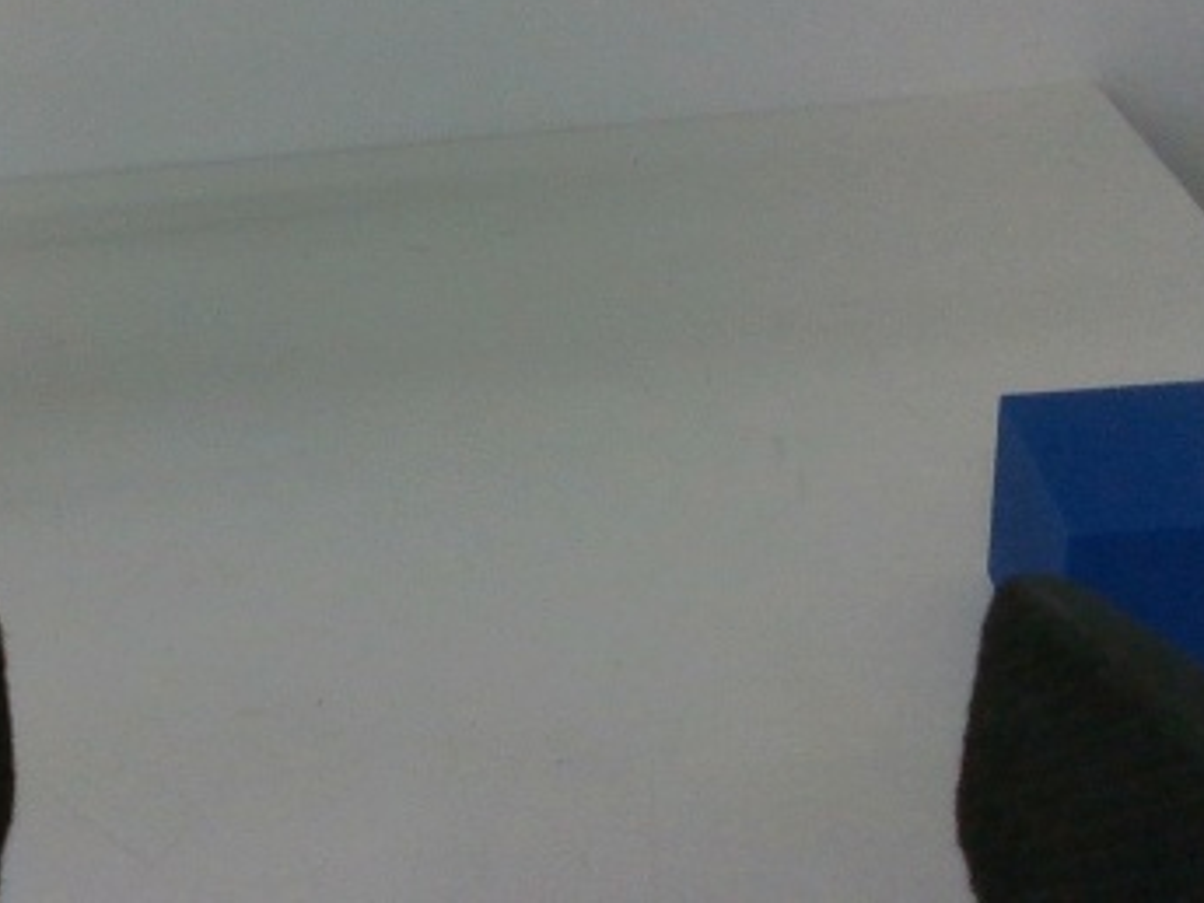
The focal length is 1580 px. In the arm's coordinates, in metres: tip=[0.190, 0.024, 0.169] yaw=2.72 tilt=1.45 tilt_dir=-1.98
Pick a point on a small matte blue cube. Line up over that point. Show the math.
Small matte blue cube: pixel (1160, 533)
Where the gripper would land: below the image
Error right in the image ~ 0.129 m
Error up in the image ~ 0.158 m
Image right, in the arm's axes = (cos(yaw), sin(yaw)) = (cos(2.72), sin(2.72)) = (-0.912, 0.409)
Image up, in the arm's axes = (-sin(yaw), cos(yaw)) = (-0.409, -0.912)
Move = error right * image right + error up * image up = 0.129 * (-0.912, 0.409) + 0.158 * (-0.409, -0.912) = (-0.182, -0.091) m
New position = tip + move = (0.190, 0.024) + (-0.182, -0.091) = (0.008, -0.067) m
Length of the move = sqrt((-0.182)**2 + (-0.091)**2) = 0.203 m
Lined up before the move (within 0.02 m)? 0.203 >= 0.02, so no
